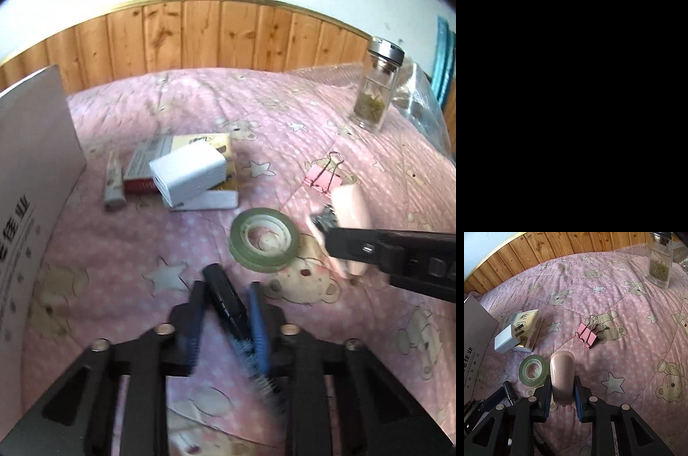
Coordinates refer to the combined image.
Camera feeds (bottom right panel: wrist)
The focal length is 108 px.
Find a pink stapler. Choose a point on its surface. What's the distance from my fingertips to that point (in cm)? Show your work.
Where the fingertips would meet: pixel (563, 380), depth ~ 12.9 cm
Pink stapler: pixel (562, 381), depth ~ 9.9 cm
Ahead = object depth - fingertip depth = 9.9 - 12.9 = -3.0 cm
Right of the fingertips ~ -0.1 cm
Down from the fingertips ~ -0.8 cm
Total distance = sqrt(ahead**2 + right**2 + down**2) = sqrt((-3.0)**2 + (-0.1)**2 + (-0.8)**2) = 3.1 cm
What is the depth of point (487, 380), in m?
0.179
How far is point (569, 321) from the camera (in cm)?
17.3
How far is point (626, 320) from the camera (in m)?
0.140
